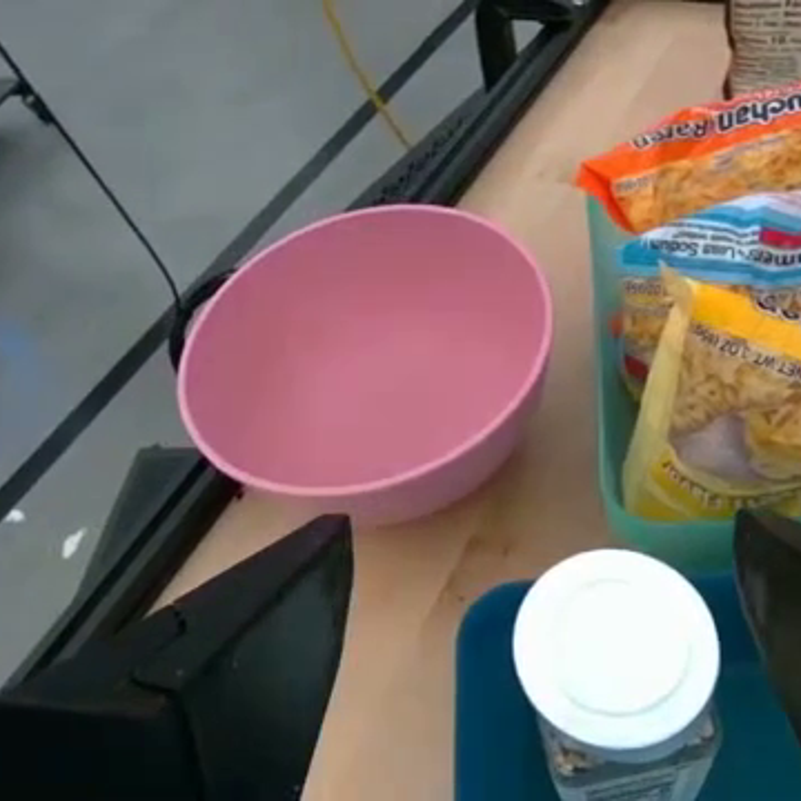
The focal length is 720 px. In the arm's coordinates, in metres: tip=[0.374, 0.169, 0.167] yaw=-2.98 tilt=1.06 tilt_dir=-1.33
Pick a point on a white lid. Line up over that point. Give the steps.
White lid: at (619, 670)
Going straight down, the gripper lands at: (564, 677)
Error right in the image ≈ 0.012 m
Error up in the image ≈ 0.001 m
Image right, in the arm's axes = (cos(yaw), sin(yaw)) = (cos(-2.98), sin(-2.98)) = (-0.987, -0.161)
Image up, in the arm's axes = (-sin(yaw), cos(yaw)) = (0.161, -0.987)
Move = error right × image right + error up × image up = 0.012 × (-0.987, -0.161) + 0.001 × (0.161, -0.987) = (-0.012, -0.003) m
New position = tip + move = (0.374, 0.169) + (-0.012, -0.003) = (0.362, 0.166) m
Distance to move = √((-0.012)² + (-0.003)²) = 0.012 m
Lined up before moving (within 0.02 m)? 0.012 < 0.02, so yes
